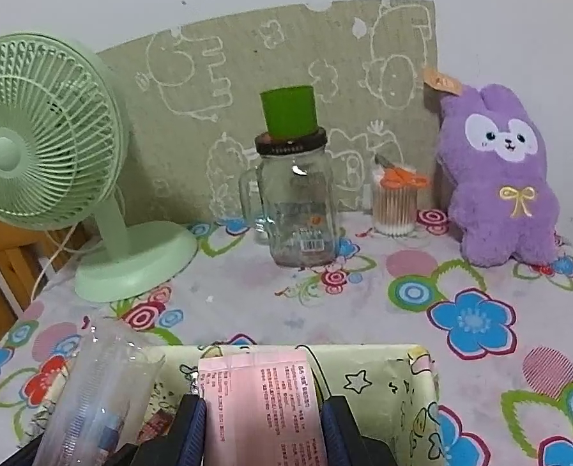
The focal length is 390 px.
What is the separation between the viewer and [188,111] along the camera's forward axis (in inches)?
19.64

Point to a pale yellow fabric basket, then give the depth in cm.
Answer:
(420,381), 15.4 cm

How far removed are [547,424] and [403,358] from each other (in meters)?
0.151

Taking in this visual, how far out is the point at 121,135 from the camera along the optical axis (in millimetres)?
329

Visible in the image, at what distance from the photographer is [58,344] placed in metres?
0.359

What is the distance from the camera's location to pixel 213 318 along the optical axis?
1.202 ft

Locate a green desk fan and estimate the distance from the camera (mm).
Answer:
[37, 170], 303 mm

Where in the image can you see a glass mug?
(297, 209)

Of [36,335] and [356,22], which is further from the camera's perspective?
[356,22]

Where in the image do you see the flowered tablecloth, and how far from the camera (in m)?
[476, 318], 0.314 m

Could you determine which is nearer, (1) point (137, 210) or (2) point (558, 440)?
(2) point (558, 440)

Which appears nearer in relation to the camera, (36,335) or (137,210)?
(36,335)

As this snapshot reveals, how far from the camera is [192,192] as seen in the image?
1.819ft

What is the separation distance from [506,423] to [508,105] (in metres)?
0.356

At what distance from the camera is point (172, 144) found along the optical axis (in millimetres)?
523

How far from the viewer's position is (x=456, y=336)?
11.76 inches

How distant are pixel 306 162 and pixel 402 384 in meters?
0.245

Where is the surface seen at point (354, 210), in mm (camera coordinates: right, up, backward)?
(92, 32, -529)

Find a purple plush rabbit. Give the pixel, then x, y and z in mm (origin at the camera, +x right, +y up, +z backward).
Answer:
[499, 170], at (221, 74, -367)

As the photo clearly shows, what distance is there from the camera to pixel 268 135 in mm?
383

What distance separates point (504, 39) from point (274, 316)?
1.448ft

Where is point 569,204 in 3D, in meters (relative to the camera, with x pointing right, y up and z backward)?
(0.423, 0.065, -0.481)
